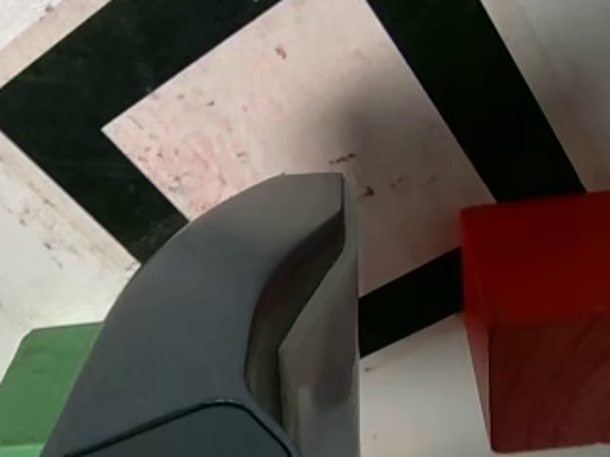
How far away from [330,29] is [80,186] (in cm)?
6.7

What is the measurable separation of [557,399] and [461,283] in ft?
0.141

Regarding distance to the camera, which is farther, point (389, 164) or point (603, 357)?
point (389, 164)

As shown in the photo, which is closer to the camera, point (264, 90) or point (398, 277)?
point (264, 90)

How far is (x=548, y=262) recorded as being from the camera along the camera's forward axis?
5.86 inches

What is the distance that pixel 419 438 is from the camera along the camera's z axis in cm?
21.9

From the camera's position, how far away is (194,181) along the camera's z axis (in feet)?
0.554

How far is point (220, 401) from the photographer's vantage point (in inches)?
2.95

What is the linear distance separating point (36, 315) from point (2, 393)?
0.072 ft

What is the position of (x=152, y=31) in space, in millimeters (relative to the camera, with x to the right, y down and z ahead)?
(-30, -39, 149)

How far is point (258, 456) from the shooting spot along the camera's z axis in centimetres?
6.9

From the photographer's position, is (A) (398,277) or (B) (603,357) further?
(A) (398,277)

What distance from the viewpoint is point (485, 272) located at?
15.0cm

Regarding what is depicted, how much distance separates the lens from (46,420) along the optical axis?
172mm

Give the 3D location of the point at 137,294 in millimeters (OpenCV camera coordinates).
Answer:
(-21, 8, 92)

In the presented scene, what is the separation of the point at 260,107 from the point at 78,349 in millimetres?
80

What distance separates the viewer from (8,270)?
0.185 metres

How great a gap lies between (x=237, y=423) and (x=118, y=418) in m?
0.013

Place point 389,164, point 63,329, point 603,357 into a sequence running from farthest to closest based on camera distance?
point 63,329
point 389,164
point 603,357

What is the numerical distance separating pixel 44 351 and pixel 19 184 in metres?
0.046

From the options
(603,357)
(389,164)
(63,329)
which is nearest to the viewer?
(603,357)

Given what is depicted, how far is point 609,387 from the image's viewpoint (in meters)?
0.146

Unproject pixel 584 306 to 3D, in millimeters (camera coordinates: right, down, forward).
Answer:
(53, 15, 138)
